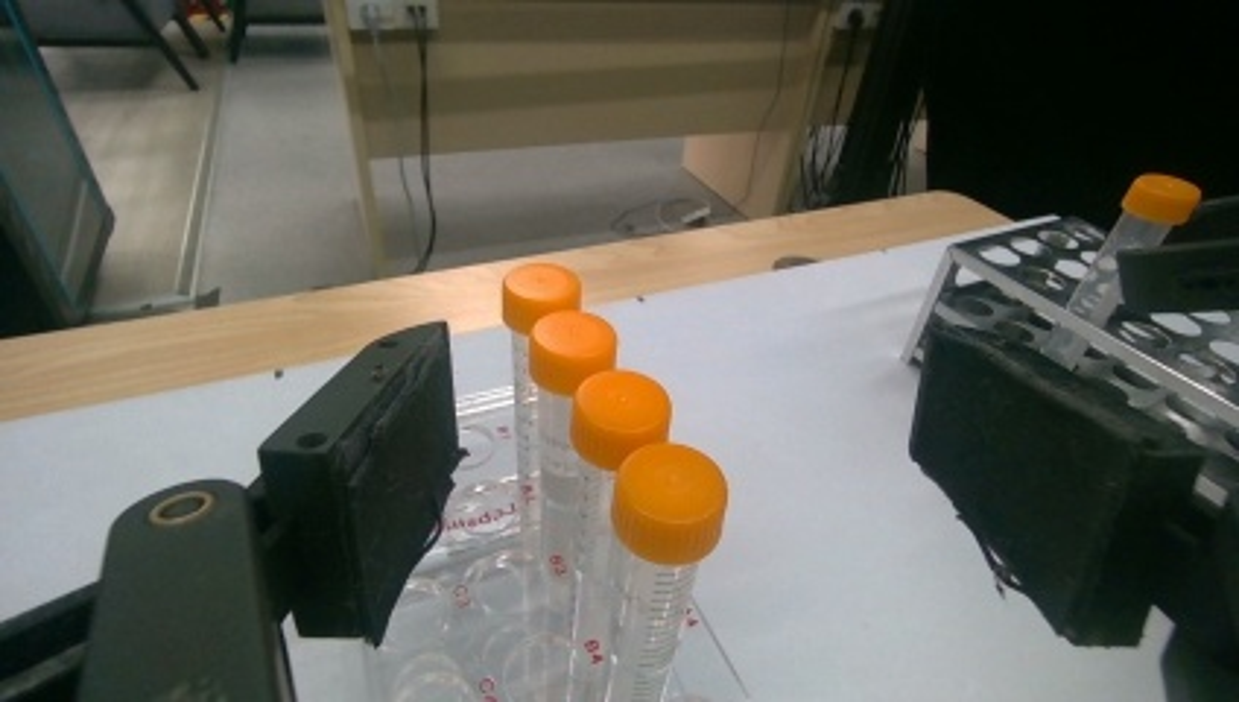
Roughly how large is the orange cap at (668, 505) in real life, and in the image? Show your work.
Actual size ≈ 2.2 cm
Edges: (659, 563), (679, 445)
Size in the image = √((679 - 659)² + (563 - 445)²) = 120 px
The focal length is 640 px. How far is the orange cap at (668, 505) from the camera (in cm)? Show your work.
Depth = focal length × actual size / size in the image = 640 × 2.2 / 120 = 11.7 cm
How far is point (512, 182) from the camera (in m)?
2.18
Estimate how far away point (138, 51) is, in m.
3.12
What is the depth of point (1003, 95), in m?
1.18
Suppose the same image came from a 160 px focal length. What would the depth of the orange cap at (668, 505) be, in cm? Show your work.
Depth = focal length × actual size / size in the image = 160 × 2.2 / 120 = 2.9 cm
